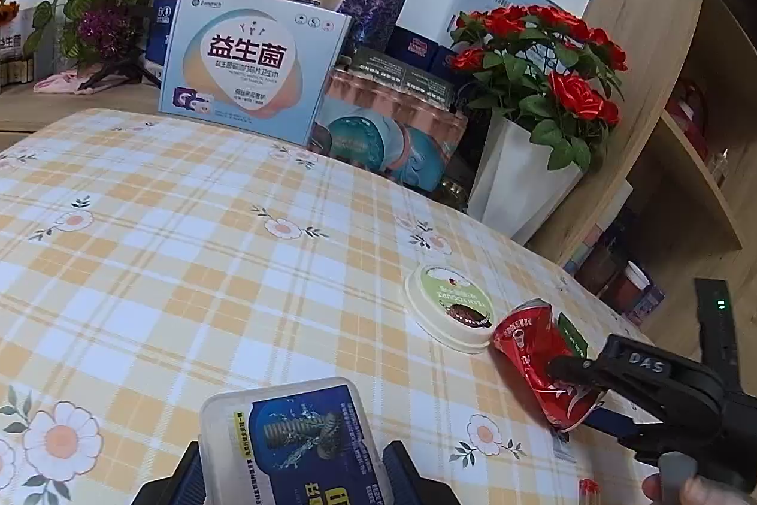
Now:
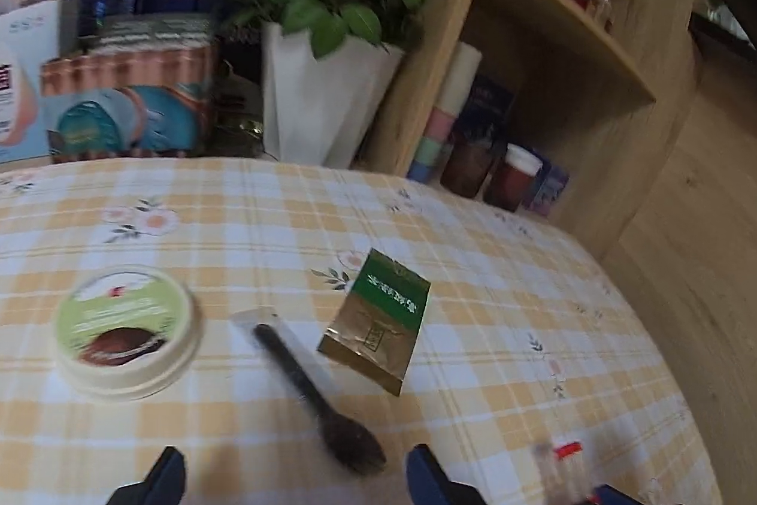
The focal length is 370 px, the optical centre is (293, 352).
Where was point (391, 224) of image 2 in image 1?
[560, 299]
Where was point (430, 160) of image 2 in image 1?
[577, 259]
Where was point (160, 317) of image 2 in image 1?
[484, 309]
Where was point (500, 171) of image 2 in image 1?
[618, 279]
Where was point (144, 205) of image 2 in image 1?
[422, 226]
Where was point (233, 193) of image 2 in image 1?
[473, 242]
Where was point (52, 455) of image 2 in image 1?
[424, 369]
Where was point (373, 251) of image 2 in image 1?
[560, 312]
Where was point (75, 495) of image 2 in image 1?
[443, 399]
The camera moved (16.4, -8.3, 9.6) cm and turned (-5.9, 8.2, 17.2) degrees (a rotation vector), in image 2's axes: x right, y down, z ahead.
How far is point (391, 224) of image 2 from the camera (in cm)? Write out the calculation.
Match in image 1: (560, 299)
Lens distortion: too large to triangulate
Estimated depth ≈ 33.4 cm
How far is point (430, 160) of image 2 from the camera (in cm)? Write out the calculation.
Match in image 1: (577, 259)
Lens distortion: too large to triangulate
Estimated depth ≈ 43.7 cm
